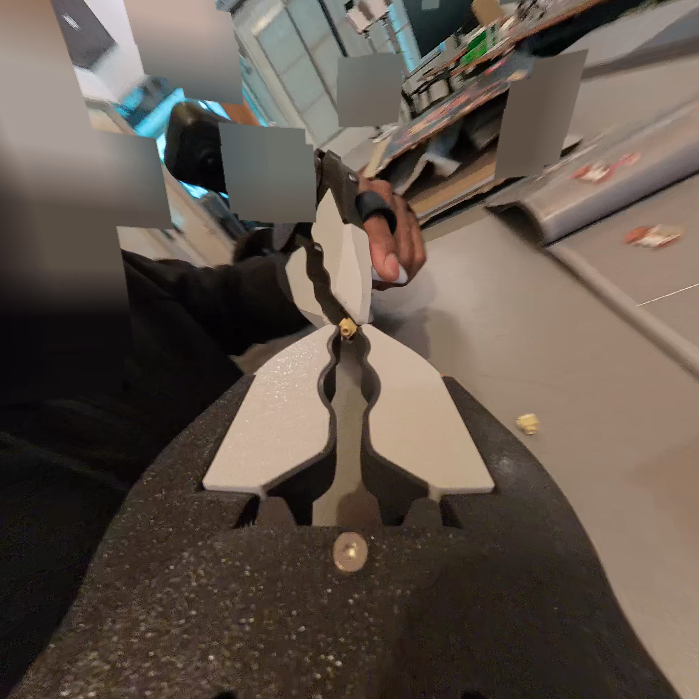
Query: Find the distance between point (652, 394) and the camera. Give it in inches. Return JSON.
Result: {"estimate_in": 5.3}
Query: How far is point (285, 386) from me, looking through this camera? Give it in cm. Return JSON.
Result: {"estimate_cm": 9.0}
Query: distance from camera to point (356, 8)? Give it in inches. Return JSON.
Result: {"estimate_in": 140.2}
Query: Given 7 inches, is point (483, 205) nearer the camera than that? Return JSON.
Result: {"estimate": false}
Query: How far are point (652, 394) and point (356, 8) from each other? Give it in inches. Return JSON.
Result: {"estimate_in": 212.4}
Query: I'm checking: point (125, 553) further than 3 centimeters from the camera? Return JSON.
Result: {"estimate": true}
